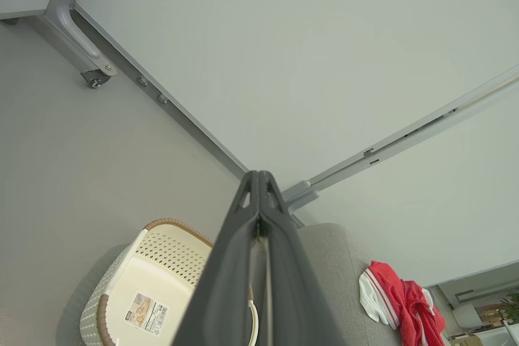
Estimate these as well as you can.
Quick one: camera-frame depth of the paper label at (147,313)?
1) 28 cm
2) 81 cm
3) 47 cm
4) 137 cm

3

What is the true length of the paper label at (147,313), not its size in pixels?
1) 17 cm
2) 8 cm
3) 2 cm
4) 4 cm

2

